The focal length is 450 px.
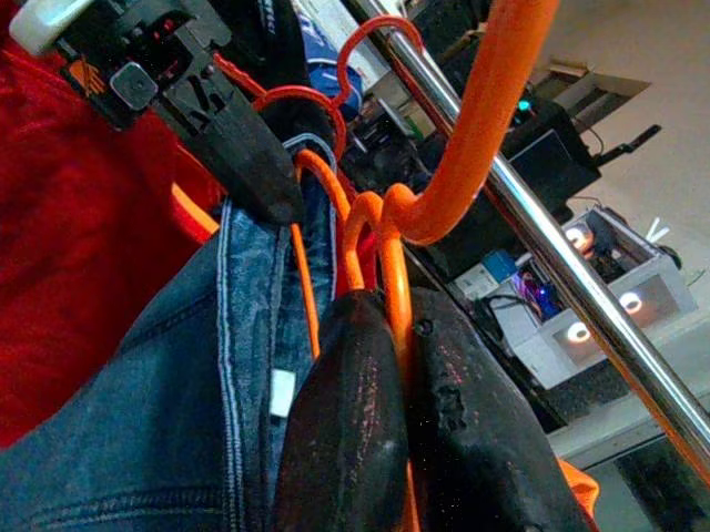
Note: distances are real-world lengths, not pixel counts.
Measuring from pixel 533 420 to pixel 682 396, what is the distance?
0.224m

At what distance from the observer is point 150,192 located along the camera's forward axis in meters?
0.342

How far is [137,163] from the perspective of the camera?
32.9 centimetres

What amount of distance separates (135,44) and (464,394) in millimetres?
176

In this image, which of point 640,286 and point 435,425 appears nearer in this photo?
point 435,425

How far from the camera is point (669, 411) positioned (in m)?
0.228

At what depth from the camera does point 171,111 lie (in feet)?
0.598

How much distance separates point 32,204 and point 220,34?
0.223 m

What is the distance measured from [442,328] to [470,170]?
0.026 metres

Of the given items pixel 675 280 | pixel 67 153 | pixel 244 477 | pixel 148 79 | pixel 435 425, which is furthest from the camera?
pixel 675 280

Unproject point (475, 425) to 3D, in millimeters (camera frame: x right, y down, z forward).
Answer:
(17, 22, 60)

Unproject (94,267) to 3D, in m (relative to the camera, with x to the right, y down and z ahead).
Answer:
(-0.207, 0.007, 0.363)

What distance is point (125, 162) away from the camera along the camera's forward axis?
0.330m

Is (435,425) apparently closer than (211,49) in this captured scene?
Yes

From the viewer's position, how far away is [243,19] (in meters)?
0.396

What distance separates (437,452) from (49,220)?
36.2 cm

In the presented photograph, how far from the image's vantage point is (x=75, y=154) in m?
0.318

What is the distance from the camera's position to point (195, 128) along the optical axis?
0.186m

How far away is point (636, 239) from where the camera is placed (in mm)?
1188

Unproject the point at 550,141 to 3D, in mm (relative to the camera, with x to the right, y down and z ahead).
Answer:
(433, -256, 967)

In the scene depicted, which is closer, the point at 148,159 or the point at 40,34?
the point at 40,34

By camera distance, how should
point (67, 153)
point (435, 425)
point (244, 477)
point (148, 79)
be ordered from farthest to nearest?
point (67, 153), point (148, 79), point (244, 477), point (435, 425)

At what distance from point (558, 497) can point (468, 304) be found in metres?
1.127
